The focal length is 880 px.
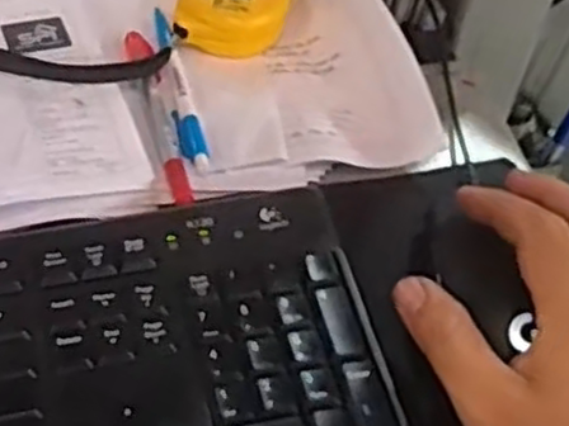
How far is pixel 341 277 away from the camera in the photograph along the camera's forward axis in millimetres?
420

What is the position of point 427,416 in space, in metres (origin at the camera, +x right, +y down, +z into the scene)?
(0.060, 0.089, 0.399)

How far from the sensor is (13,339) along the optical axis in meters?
0.378

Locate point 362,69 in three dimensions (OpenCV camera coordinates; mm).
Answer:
(40, -79, 511)

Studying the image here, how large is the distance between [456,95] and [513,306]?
162mm

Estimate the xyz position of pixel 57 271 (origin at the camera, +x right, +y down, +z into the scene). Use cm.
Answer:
(-10.6, 2.7, 39.8)

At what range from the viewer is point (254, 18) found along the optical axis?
1.684 ft

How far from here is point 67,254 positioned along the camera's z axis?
406mm

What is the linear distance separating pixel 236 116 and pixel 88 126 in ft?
0.265

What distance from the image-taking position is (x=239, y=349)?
0.389m

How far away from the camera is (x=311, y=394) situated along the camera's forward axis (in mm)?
382

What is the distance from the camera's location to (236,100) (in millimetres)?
491

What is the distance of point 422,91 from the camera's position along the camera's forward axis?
0.489m

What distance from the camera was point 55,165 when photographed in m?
0.429

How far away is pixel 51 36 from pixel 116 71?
44mm
